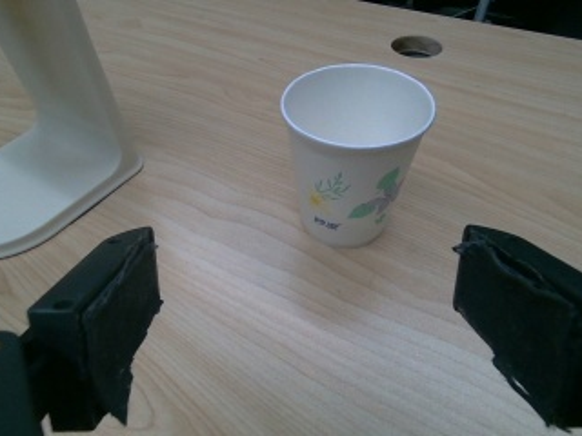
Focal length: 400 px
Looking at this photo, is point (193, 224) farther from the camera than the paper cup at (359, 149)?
Yes
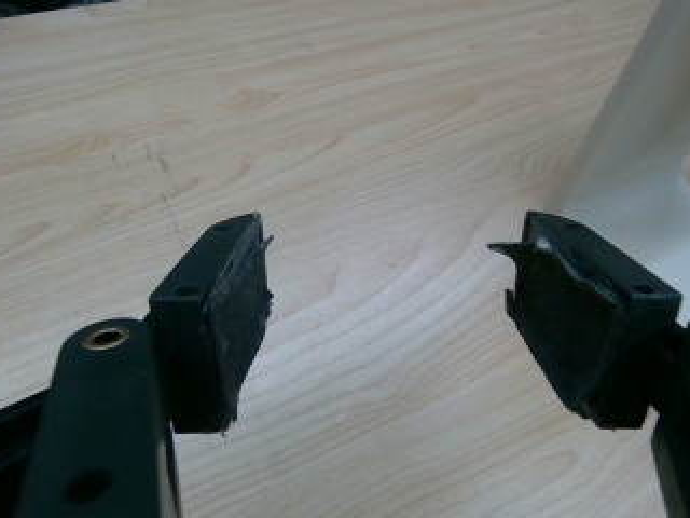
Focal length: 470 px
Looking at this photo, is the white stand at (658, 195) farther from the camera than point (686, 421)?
Yes
